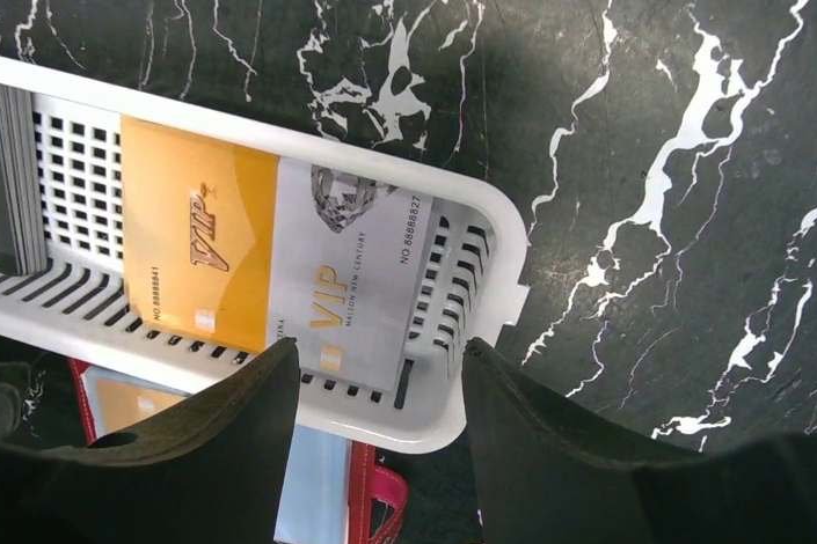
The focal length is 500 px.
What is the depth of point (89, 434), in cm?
27.4
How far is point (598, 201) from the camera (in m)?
0.181
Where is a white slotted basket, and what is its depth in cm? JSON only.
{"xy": [58, 309], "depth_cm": 21.3}
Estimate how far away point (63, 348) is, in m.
0.200
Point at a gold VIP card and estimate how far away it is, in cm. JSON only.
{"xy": [274, 242], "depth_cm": 18.4}
